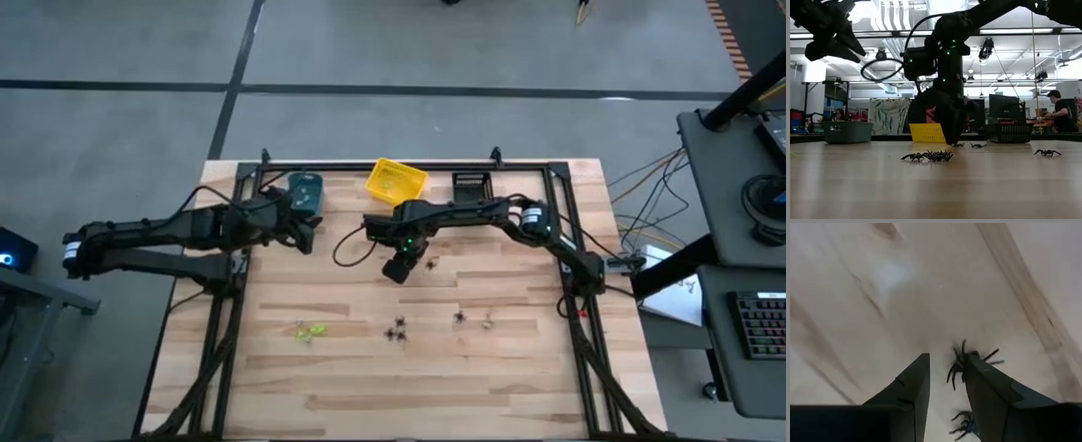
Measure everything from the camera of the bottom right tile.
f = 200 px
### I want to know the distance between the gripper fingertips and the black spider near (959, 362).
0.010 m

